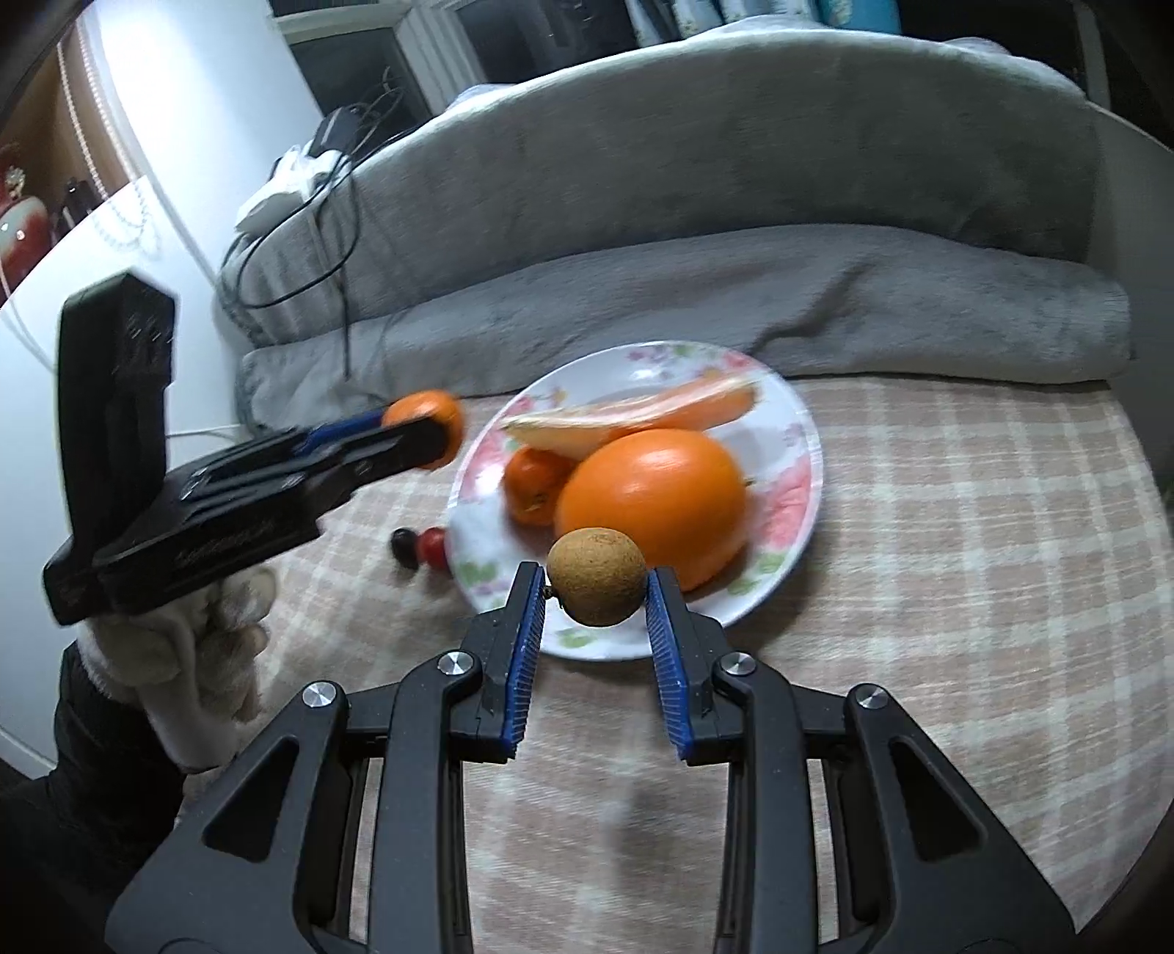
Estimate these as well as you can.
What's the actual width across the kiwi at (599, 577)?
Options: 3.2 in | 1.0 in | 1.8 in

1.0 in

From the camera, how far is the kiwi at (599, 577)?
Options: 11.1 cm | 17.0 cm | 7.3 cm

11.1 cm

